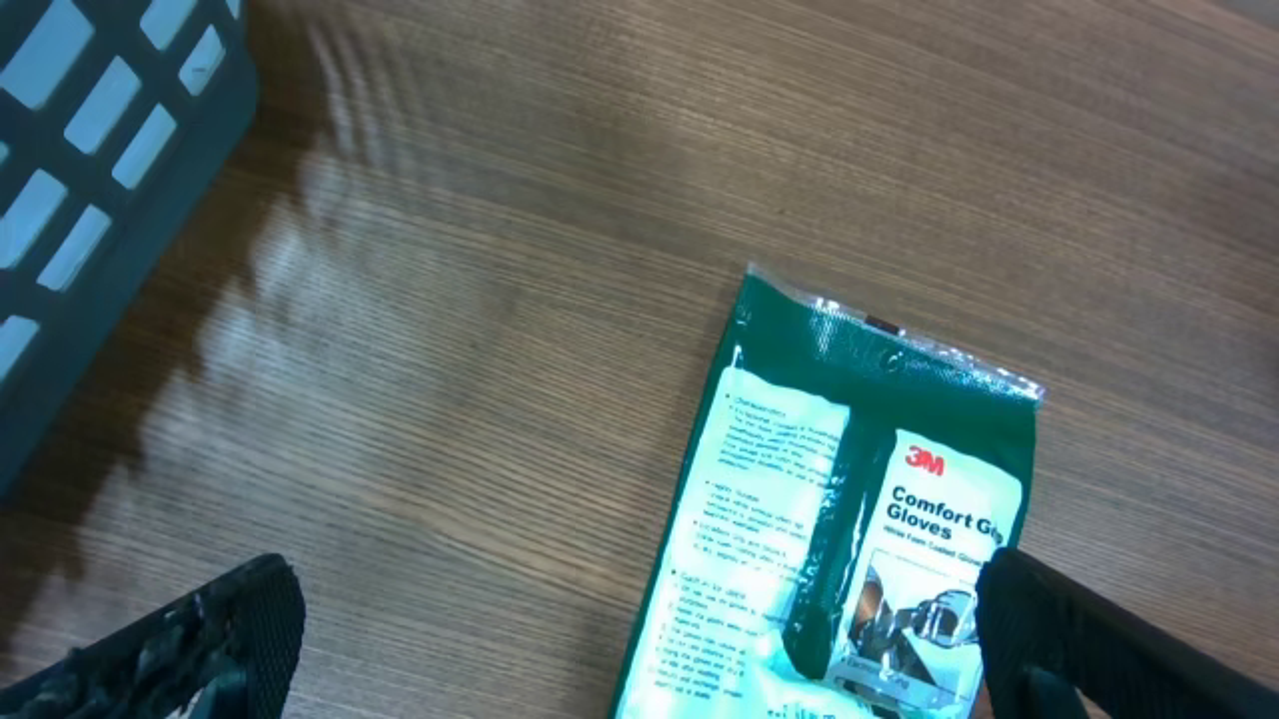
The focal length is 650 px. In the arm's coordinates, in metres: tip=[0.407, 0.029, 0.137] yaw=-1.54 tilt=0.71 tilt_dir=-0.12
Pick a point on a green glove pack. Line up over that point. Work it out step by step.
Green glove pack: pixel (854, 490)
Spot straight below the gripper: (587, 548)
Error right in the picture ≈ 0.098 m
Error up in the picture ≈ 0.022 m
Picture right, in the arm's axes = (cos(yaw), sin(yaw)) = (cos(-1.54), sin(-1.54)) = (0.031, -1.000)
Picture up, in the arm's axes = (-sin(yaw), cos(yaw)) = (1.000, 0.031)
Move = error right · picture right + error up · picture up = 0.098 · (0.031, -1.000) + 0.022 · (1.000, 0.031) = (0.025, -0.097) m
Goal = tip + move = (0.407, 0.029) + (0.025, -0.097) = (0.432, -0.068) m
Distance to move = √(0.025² + (-0.097)²) = 0.100 m
Already lined up (within 0.02 m)? 0.100 ≥ 0.02, so no
